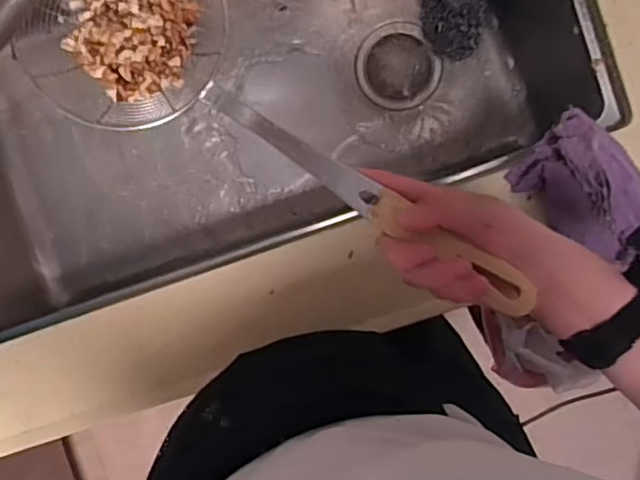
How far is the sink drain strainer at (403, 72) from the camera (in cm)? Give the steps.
Edges: (398, 22), (398, 111)
True size ~ 11.7 cm
Apparent size = 111 - 22 = 89 px
Focal length ~ 610 px
Distance = focal length * true size / apparent size = 610 * 11.7 / 89 = 80.2 cm
